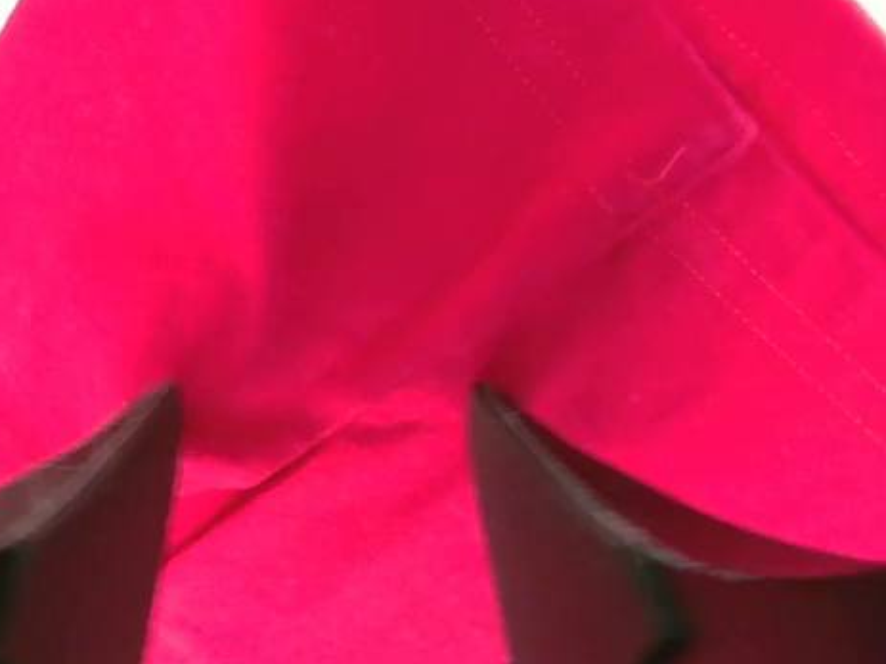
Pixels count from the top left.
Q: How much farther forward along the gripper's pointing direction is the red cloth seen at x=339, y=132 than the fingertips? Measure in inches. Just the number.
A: 1.2
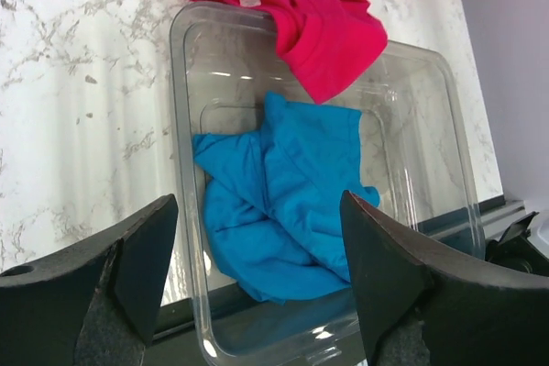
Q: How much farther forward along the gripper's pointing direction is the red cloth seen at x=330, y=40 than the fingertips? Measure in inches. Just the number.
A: 9.5
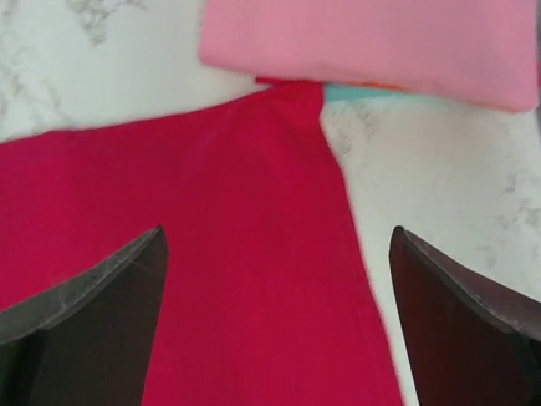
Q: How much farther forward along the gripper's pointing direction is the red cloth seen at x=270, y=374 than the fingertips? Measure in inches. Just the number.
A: 1.5
